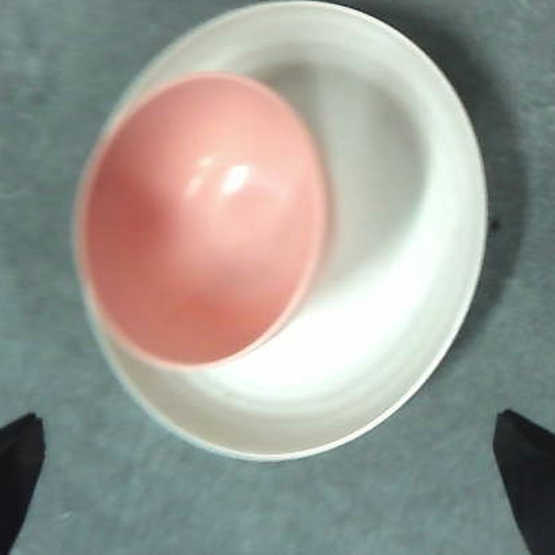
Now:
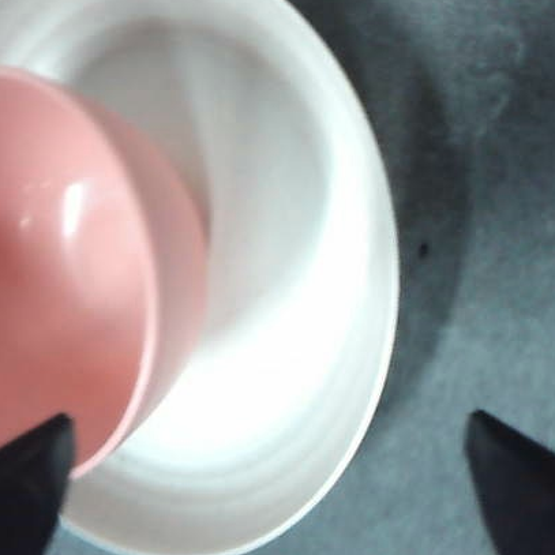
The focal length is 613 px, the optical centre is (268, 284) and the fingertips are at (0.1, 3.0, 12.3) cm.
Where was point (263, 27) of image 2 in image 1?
[393, 70]
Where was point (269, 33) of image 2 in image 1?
[396, 74]
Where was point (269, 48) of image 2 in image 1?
[393, 85]
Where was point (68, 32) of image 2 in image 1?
[235, 67]
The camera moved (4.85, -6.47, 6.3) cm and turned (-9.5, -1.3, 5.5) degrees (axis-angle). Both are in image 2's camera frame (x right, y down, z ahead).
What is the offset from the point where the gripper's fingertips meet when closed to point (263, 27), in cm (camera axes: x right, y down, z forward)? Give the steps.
Match in image 1: (393, 70)
Lens distortion: small
Corrected for the turn = (393, 70) rotated by (9.5, 1.3, -5.5) degrees = (390, -67)
Disparity in x = 390 - 263 = 127 px
Pixels from centre = 390 - 268 = 122 px
Depth = (focal length · move right - pixels from centre · move ahead) / disparity = (613 · 4.85 - 122 · 6.3) / 127 = (2973.05 - 768.6) / 127 = 2204.45 / 127 = 17.4 cm
Right of the camera = (x - centre x) · depth / focal length = (263 - 268) · 17.4 / 613 = -0.1 cm
Down from the camera = (y - centre y) · depth / focal length = (27 - 284) · 17.4 / 613 = -7.3 cm
Offset = (right, down, depth) - fingertips = (-0.1, -7.3, 17.4) - (0.1, 3.0, 12.3) = (-0.2, -10.3, 5.1) cm
Is that point where the fingertips would close? no
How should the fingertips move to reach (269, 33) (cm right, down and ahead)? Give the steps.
Match in image 1: (396, 74)
Lens distortion: small
Corrected for the turn = (396, 74) rotated by (9.5, 1.3, -5.5) degrees = (393, -62)
Disparity in x = 393 - 269 = 124 px
Pixels from centre = 393 - 268 = 125 px
Depth = (focal length · move right - pixels from centre · move ahead) / disparity = (613 · 4.85 - 125 · 6.3) / 124 = (2973.05 - 787.5) / 124 = 2185.55 / 124 = 17.6 cm
Right of the camera = (x - centre x) · depth / focal length = (269 - 268) · 17.6 / 613 = 0.0 cm
Down from the camera = (y - centre y) · depth / focal length = (33 - 284) · 17.6 / 613 = -7.2 cm
Offset = (right, down, depth) - fingertips = (0.0, -7.2, 17.6) - (0.1, 3.0, 12.3) = (-0.1, -10.2, 5.3) cm
Is that point where the fingertips would close? no
